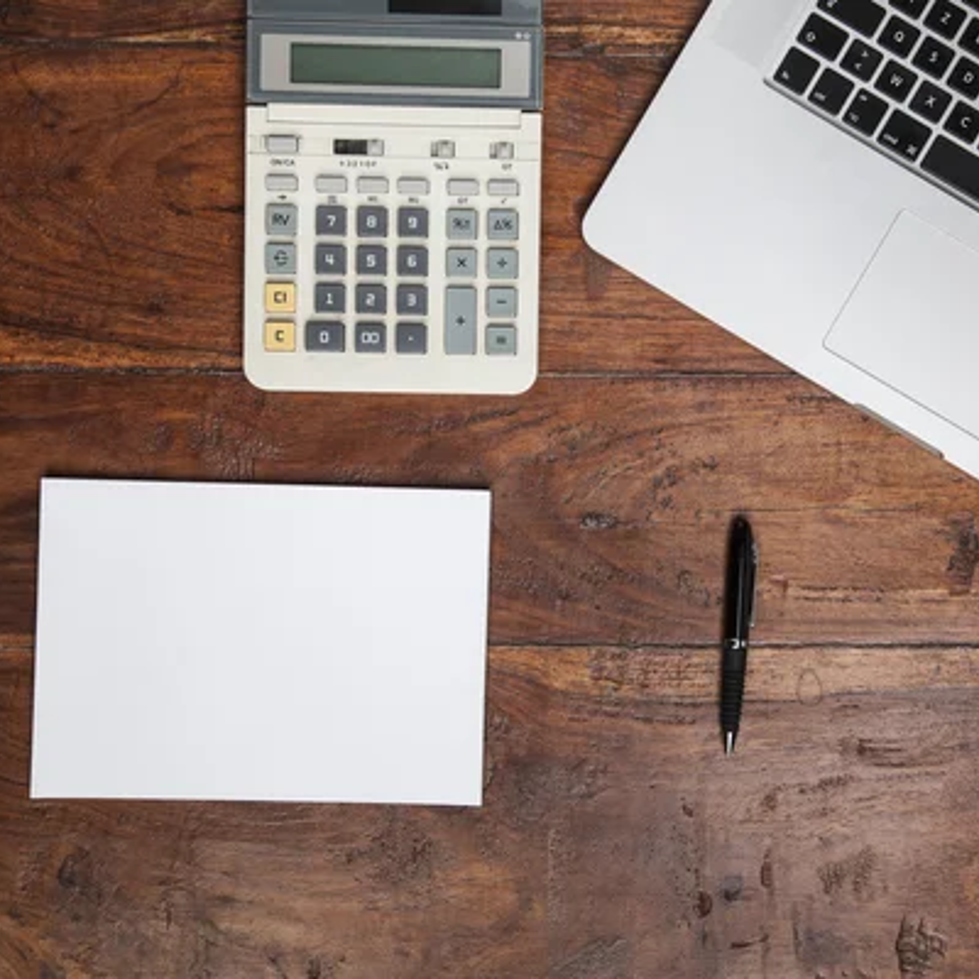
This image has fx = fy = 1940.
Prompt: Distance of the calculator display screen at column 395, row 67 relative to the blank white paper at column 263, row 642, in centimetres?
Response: 28.0 cm

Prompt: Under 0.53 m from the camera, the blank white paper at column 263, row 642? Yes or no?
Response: no

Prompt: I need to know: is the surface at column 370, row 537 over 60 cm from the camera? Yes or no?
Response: yes

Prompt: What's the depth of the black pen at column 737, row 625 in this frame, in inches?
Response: 36.1 in

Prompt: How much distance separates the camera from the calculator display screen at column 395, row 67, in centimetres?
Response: 92.1 cm

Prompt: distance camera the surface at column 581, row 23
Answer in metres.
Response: 0.939 m

